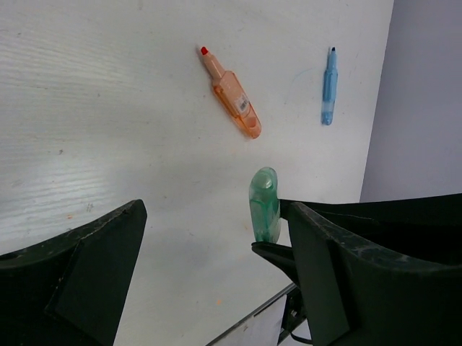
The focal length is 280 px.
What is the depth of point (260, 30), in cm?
30.2
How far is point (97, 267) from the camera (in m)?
0.096
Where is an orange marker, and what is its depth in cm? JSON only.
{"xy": [232, 94], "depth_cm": 27.3}
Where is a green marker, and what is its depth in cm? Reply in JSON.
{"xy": [265, 205], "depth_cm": 14.4}
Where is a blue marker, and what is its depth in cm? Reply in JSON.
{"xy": [330, 86], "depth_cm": 42.9}
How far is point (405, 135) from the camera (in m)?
0.664
